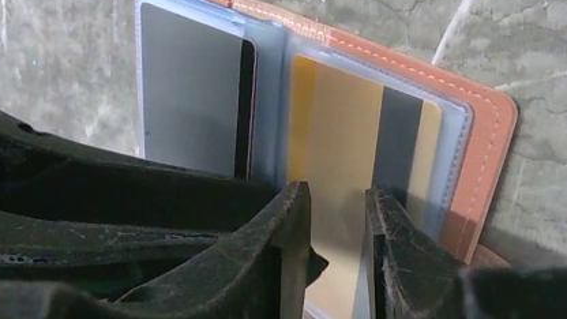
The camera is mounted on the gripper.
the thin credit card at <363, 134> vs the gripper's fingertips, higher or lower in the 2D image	Higher.
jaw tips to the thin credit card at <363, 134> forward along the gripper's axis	1.4 centimeters.
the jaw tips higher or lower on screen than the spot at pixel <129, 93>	Lower.
